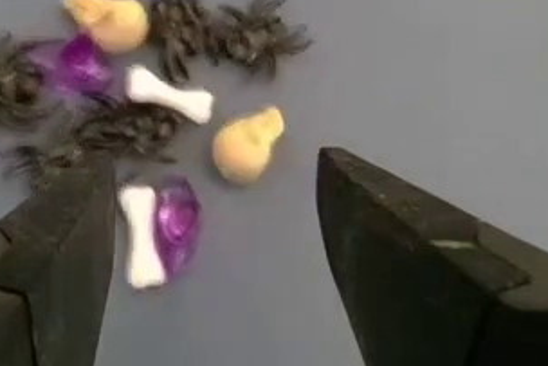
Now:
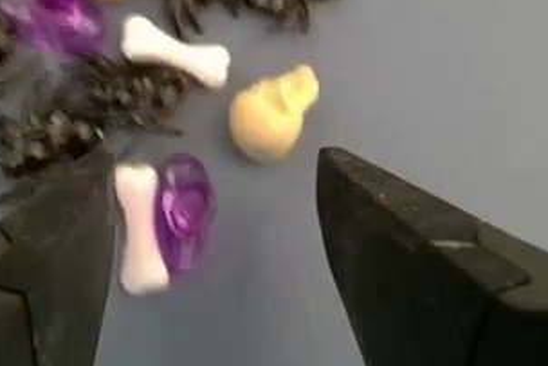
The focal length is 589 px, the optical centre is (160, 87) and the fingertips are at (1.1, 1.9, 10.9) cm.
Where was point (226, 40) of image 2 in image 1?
[209, 85]
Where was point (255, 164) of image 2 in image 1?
[234, 187]
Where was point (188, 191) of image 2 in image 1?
[181, 207]
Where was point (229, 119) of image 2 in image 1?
[213, 150]
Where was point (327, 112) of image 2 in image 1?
[291, 145]
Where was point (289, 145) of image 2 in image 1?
[260, 171]
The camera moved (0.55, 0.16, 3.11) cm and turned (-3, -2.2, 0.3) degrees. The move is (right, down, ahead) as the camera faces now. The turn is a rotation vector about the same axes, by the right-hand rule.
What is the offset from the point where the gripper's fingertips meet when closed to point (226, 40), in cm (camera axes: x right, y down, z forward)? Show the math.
Match in image 1: (209, 85)
Lens distortion: small
With the camera's turn undone = (209, 85) rotated by (3, 2.2, -0.3) degrees = (232, 54)
Disparity in y = 54 - 40 = 14 px
Pixels from centre = 54 - 87 = -33 px
Depth = (focal length * move down - pixels from centre * move ahead) / disparity = (589 * 0.16 - (-33) * 3.11) / 14 = (94.24 - (-102.63)) / 14 = 196.87 / 14 = 14.1 cm
Right of the camera = (x - centre x) * depth / focal length = (226 - 160) * 14.1 / 589 = 1.6 cm
Down from the camera = (y - centre y) * depth / focal length = (40 - 87) * 14.1 / 589 = -1.1 cm
Offset = (right, down, depth) - fingertips = (1.6, -1.1, 14.1) - (1.1, 1.9, 10.9) = (0.5, -3.0, 3.2) cm
Between the fingers? no
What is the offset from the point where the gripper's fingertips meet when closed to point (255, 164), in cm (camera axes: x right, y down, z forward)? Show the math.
Match in image 1: (234, 187)
Lens distortion: small
With the camera's turn undone = (234, 187) rotated by (3, 2.2, -0.3) degrees = (257, 156)
Disparity in y = 156 - 164 = -8 px, too small to triangulate
Depth ~ 13.0 cm
Right of the camera = (x - centre x) * depth / focal length = (255 - 160) * 13.0 / 589 = 2.1 cm
Down from the camera = (y - centre y) * depth / focal length = (164 - 87) * 13.0 / 589 = 1.7 cm
Offset = (right, down, depth) - fingertips = (2.1, 1.7, 13.0) - (1.1, 1.9, 10.9) = (1.0, -0.2, 2.1) cm
Between the fingers? no
